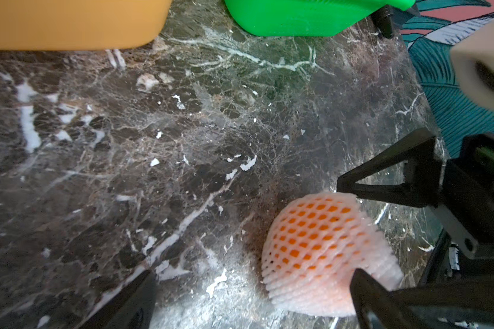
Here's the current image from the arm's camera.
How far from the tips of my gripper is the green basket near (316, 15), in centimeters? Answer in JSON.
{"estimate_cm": 24}
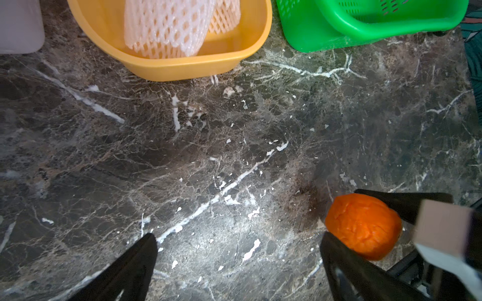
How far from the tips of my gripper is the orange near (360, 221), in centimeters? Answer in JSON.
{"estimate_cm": 15}
